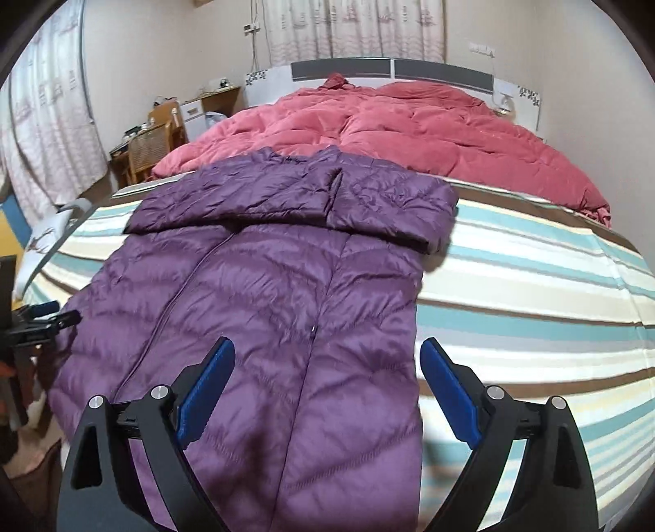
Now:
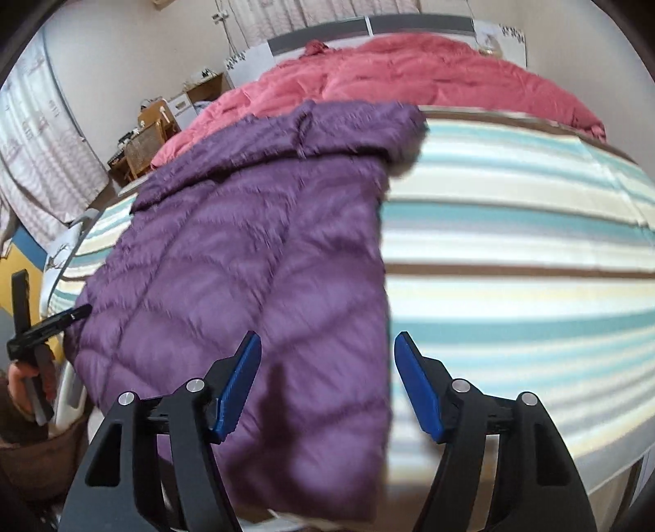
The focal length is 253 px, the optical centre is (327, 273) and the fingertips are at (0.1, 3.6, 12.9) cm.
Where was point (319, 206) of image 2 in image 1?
[354, 302]
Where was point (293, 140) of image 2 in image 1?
[323, 203]
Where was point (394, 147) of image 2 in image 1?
[435, 240]
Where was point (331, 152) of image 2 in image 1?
[366, 230]
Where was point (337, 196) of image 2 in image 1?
[374, 294]
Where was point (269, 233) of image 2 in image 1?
[295, 325]
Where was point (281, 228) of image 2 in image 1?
[310, 323]
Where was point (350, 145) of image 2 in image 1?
[389, 227]
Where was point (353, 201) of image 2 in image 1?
[392, 306]
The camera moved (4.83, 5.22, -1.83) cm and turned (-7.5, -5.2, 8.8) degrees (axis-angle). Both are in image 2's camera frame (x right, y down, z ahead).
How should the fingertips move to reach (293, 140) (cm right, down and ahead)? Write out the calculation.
Match in image 1: (323, 203)
Lens distortion: too large to triangulate
Depth by eye ~ 28.4 cm
Right of the camera ~ -4.3 cm
Down from the camera ~ -16.8 cm
Offset = (right, down, depth) - fingertips = (-4.3, -16.8, 28.4) - (0.1, 3.6, 12.9) = (-4.4, -20.4, 15.5) cm
Between the fingers? no
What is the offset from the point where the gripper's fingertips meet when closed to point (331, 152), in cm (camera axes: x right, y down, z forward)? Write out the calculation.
Match in image 1: (366, 230)
Lens distortion: small
With the camera's turn undone = (366, 230) rotated by (7.5, 5.2, -8.8) degrees = (381, 186)
Parallax in x = 381 - 331 = 50 px
Pixels from centre = 381 - 327 = 54 px
Depth = (focal length * move right - pixels from centre * move ahead) / parallax = (253 * 4.83 - 54 * (-1.83)) / 50 = (1221.99 - (-98.82)) / 50 = 1320.81 / 50 = 26.4 cm
Right of the camera ~ 0.4 cm
Down from the camera ~ -13.8 cm
Offset = (right, down, depth) - fingertips = (0.4, -13.8, 26.4) - (0.1, 3.6, 12.9) = (0.3, -17.4, 13.5) cm
Between the fingers? no
